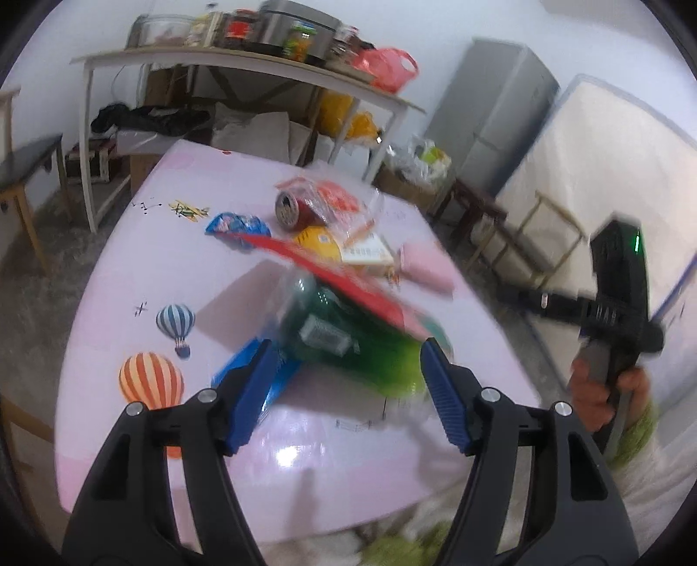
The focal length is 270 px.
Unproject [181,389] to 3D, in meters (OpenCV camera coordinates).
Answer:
(-0.140, 0.093, 0.176)

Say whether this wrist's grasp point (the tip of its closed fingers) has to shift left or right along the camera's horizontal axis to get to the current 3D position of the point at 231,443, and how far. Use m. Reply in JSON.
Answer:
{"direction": "left", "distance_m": 0.033}

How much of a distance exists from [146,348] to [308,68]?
72.9cm

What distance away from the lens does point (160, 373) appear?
0.575 ft

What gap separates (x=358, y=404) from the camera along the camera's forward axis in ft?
0.771

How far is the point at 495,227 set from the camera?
50.23 inches

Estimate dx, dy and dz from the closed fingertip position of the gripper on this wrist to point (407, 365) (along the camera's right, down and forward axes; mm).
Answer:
(46, 36, 73)

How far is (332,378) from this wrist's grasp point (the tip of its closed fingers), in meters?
0.133

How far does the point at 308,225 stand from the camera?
0.371 meters

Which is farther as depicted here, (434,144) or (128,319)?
(434,144)

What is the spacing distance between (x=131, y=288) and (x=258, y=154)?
1134 millimetres

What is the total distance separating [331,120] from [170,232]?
154.7 cm

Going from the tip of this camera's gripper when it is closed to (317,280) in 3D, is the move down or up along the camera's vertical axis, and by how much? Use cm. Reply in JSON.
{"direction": "up", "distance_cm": 3.3}

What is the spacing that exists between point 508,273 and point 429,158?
3.363 feet

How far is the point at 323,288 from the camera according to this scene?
0.179 m

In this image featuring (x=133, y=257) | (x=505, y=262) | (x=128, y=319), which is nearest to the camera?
(x=128, y=319)

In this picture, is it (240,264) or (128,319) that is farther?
(240,264)

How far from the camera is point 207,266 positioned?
11.19 inches

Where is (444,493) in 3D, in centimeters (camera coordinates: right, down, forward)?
(9.2, 21.1, 18.5)

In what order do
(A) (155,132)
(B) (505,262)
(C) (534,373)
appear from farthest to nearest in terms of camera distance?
1. (B) (505,262)
2. (C) (534,373)
3. (A) (155,132)

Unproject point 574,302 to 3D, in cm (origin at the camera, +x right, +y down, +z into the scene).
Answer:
(15.9, 1.8, 13.9)

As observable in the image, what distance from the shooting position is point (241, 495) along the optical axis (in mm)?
135

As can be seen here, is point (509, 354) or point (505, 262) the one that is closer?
point (509, 354)

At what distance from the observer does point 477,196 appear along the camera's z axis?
4.560 ft

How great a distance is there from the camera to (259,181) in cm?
48.1

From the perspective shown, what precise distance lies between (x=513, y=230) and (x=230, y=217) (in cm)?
149.7

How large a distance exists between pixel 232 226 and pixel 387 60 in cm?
88.7
